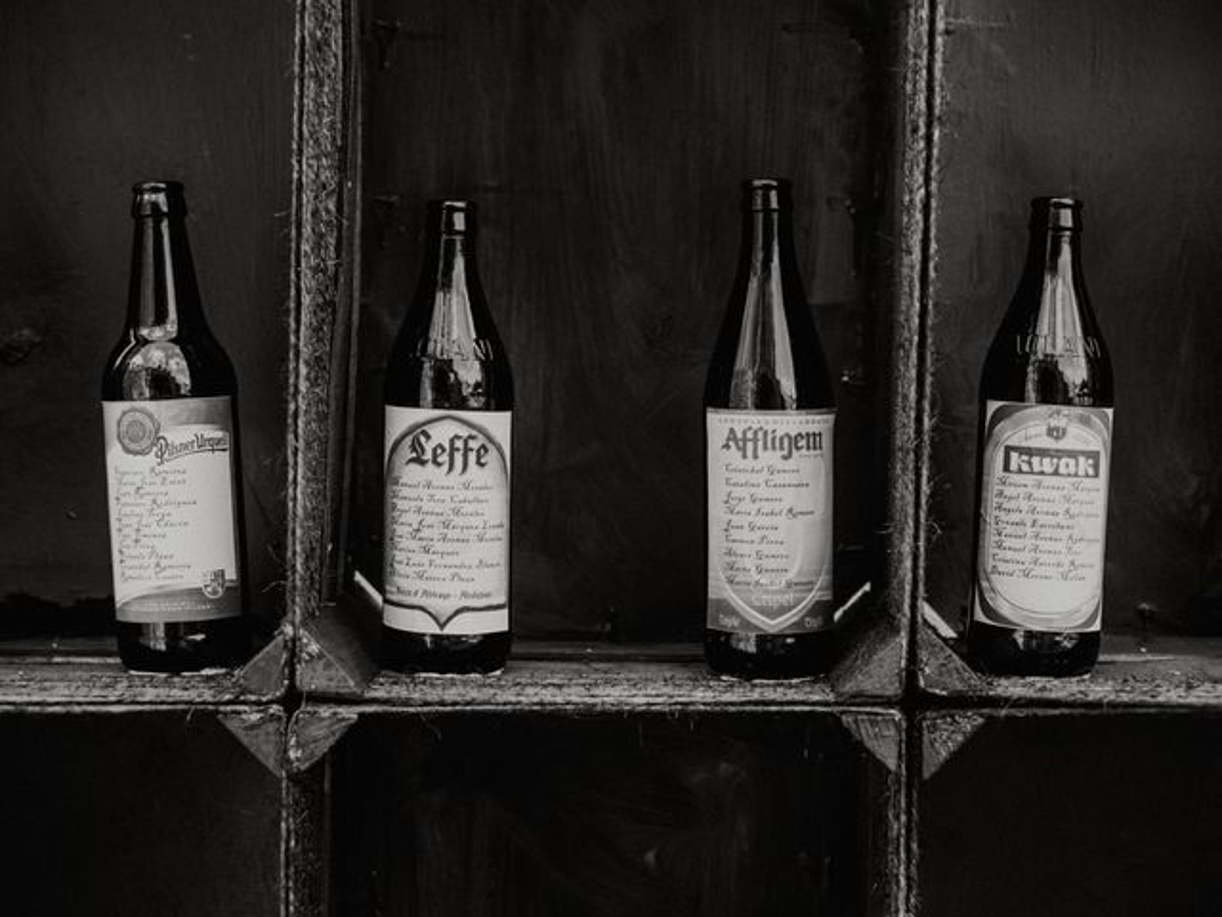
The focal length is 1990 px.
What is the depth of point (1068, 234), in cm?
111.9
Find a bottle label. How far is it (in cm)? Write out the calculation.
Location: (1043, 516)
Edges: (1035, 629), (1049, 405)
Apparent size = √((1049 - 1035)² + (629 - 405)²) = 224 px
Physical size ≈ 11.7 cm
Distance = focal length × physical size / apparent size = 1990 × 11.7 / 224 = 103.9 cm
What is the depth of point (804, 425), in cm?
106.4
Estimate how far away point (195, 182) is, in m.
1.21
